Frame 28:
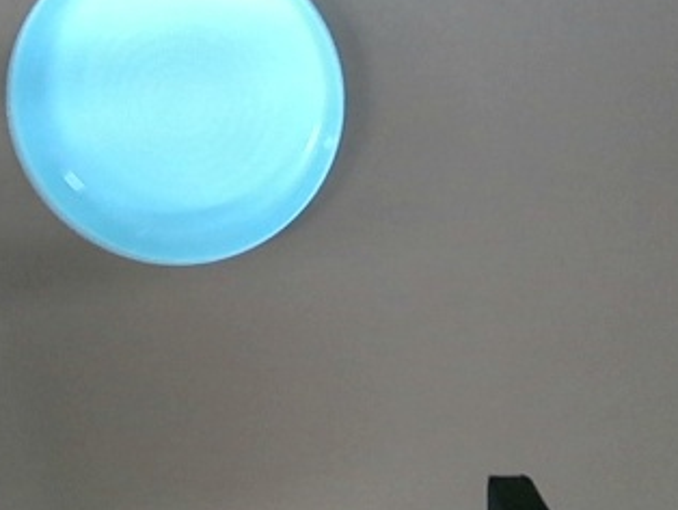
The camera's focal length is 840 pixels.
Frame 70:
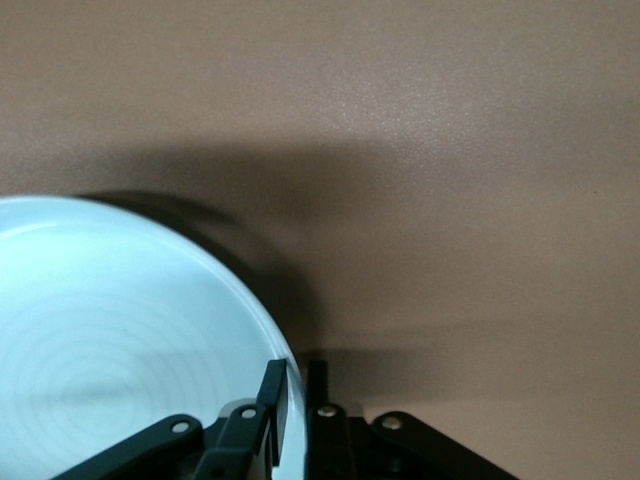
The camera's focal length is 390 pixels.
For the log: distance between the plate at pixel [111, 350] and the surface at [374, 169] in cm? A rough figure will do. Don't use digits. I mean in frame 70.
Thirteen centimetres

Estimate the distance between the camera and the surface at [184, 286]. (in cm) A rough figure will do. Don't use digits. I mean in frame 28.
Fifty-one centimetres

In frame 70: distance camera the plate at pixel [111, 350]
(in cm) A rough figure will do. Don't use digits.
Sixteen centimetres

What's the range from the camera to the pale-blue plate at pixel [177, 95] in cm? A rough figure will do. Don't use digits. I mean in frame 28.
Forty-seven centimetres

